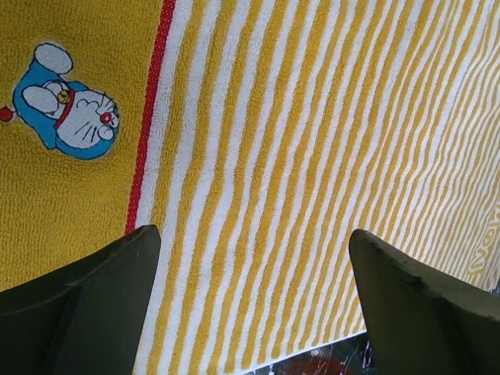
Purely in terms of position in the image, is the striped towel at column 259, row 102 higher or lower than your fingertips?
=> higher
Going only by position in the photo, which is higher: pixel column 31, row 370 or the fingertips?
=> the fingertips
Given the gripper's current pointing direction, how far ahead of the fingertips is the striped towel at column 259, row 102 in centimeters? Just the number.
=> 10.3
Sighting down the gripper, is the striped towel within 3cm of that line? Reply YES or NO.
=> YES
